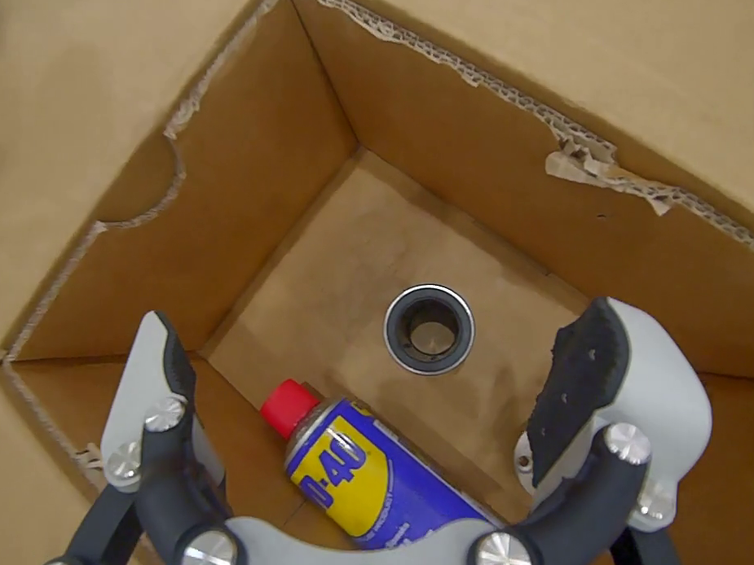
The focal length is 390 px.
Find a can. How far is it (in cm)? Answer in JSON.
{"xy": [345, 460], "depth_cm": 22.7}
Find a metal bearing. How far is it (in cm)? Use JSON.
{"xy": [429, 326], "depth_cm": 28.6}
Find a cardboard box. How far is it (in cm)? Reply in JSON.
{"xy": [537, 95], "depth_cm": 13.5}
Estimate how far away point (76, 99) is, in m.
0.171
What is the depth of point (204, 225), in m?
0.231
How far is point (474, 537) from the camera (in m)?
0.060
